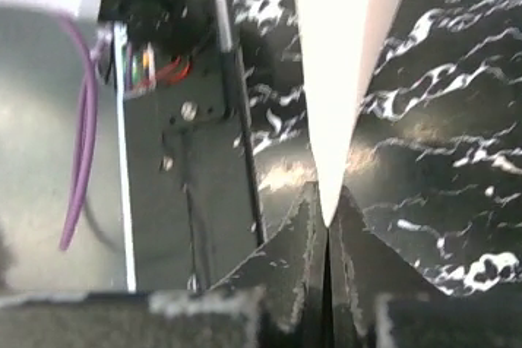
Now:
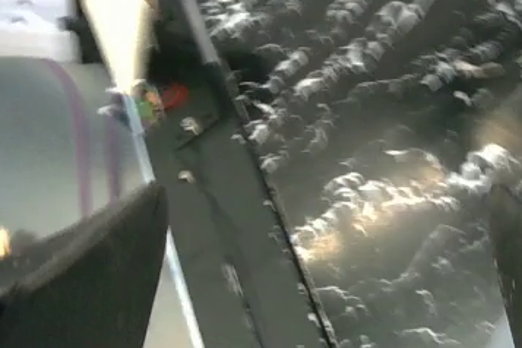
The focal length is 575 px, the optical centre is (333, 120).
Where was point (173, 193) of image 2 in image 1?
[148, 177]
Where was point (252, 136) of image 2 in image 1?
[255, 150]
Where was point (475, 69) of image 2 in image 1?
[514, 170]
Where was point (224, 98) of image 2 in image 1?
[231, 95]
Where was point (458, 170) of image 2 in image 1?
[467, 267]
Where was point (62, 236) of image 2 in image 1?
on the gripper
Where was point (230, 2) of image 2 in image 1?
out of view
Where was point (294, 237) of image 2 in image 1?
hidden
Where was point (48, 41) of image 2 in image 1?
out of view
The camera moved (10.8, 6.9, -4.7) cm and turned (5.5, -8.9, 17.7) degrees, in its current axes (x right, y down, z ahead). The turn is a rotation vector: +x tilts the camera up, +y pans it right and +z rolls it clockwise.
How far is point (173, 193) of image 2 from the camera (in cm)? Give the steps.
Same point in image 1: (148, 177)
Lens distortion: small
Corrected for the turn = (148, 177) rotated by (-5.5, 8.9, -17.7) degrees = (273, 269)
Shift in x = 273 - 173 = 100 px
Pixels from centre = 273 - 333 = -60 px
Depth = (focal length · move right - pixels from centre · move ahead) / shift = (575 · 10.8 - (-60) · (-4.7)) / 100 = (6210 - 282) / 100 = 5928 / 100 = 59.3 cm
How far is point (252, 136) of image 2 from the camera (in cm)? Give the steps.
Same point in image 1: (255, 150)
Lens distortion: small
Corrected for the turn = (255, 150) rotated by (-5.5, 8.9, -17.7) degrees = (364, 213)
Shift in x = 364 - 252 = 112 px
Pixels from centre = 364 - 333 = 31 px
Depth = (focal length · move right - pixels from centre · move ahead) / shift = (575 · 10.8 - 31 · (-4.7)) / 112 = (6210 - (-145.7)) / 112 = 6355.7 / 112 = 56.7 cm
